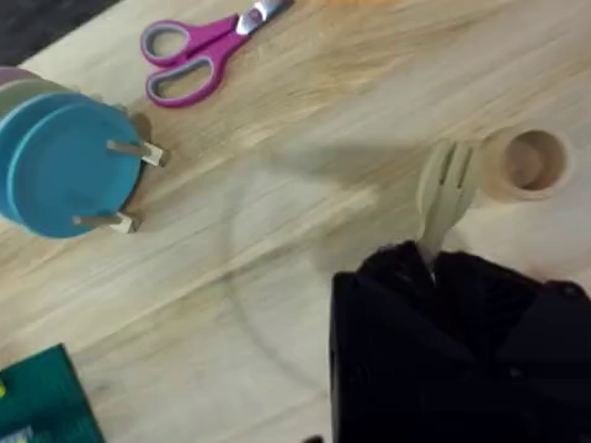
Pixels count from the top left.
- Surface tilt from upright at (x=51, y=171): 11°
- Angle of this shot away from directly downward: 10°
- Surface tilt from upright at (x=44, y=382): 88°
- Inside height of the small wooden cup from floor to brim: 4.9 cm
